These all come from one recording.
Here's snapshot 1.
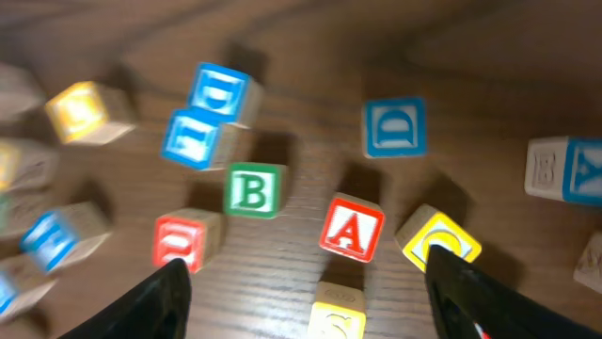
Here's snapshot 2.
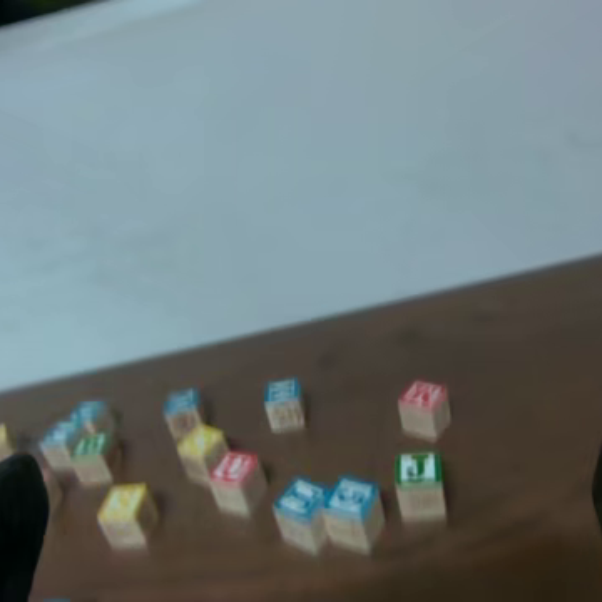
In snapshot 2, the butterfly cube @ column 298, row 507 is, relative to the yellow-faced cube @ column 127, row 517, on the right.
